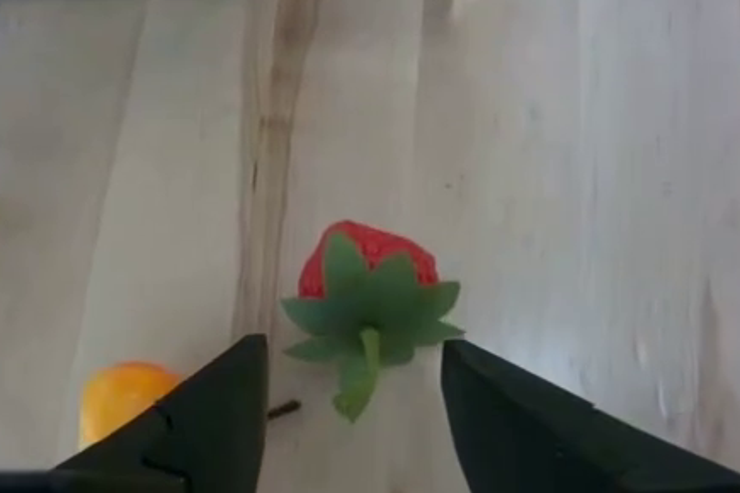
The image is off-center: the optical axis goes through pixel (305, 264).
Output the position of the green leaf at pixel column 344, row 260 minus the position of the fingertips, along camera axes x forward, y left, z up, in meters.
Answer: [-0.001, 0.003, 0.020]
